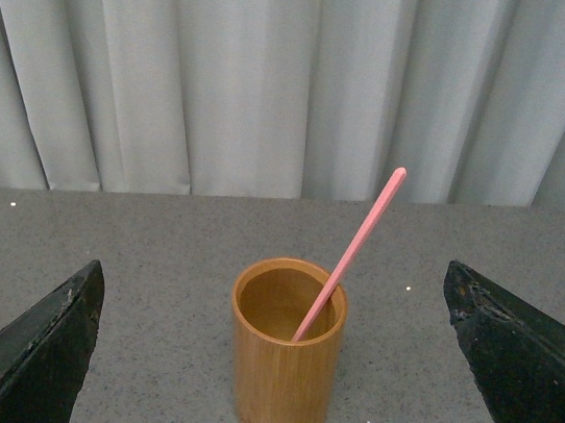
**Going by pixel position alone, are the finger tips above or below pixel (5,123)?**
below

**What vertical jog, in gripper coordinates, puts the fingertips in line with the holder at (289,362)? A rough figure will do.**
17 cm down

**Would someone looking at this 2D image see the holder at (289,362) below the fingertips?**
yes

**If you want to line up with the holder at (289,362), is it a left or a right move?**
right

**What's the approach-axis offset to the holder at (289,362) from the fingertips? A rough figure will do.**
10 cm

